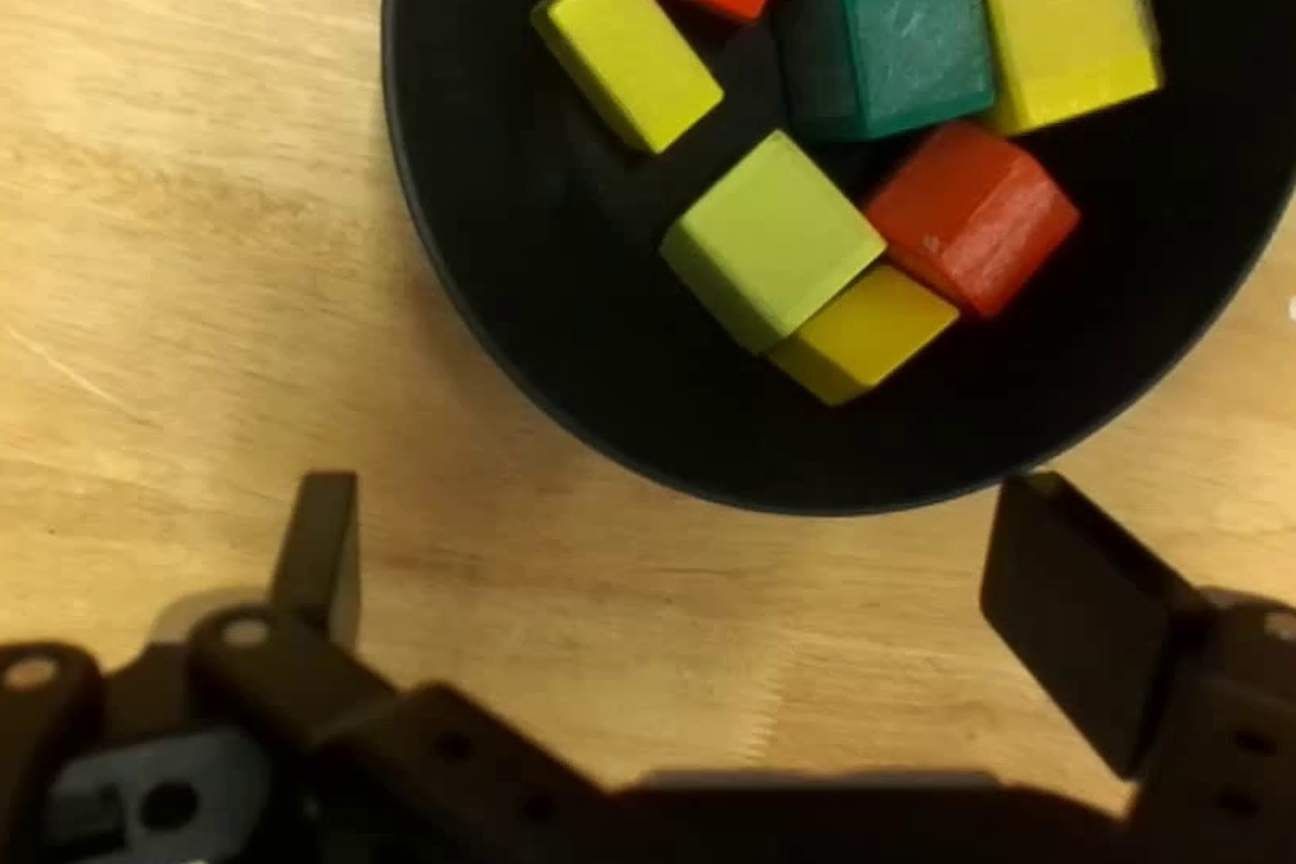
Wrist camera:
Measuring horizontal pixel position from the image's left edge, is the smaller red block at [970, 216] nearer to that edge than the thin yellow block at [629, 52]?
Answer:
No
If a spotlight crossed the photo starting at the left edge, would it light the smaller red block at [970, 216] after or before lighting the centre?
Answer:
After
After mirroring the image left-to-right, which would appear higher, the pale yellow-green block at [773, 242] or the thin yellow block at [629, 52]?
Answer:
The thin yellow block
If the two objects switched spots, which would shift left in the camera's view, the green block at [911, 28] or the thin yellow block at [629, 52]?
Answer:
The green block
